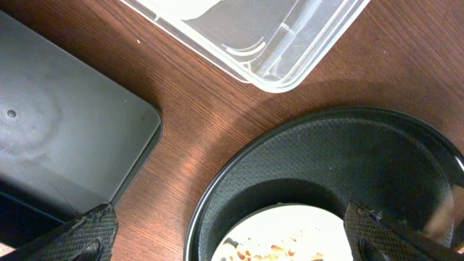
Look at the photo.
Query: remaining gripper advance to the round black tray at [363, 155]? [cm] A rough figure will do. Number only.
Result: 16
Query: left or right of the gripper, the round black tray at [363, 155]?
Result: right
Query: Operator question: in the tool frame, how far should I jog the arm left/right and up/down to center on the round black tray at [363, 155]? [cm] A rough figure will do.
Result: right: 15 and down: 7
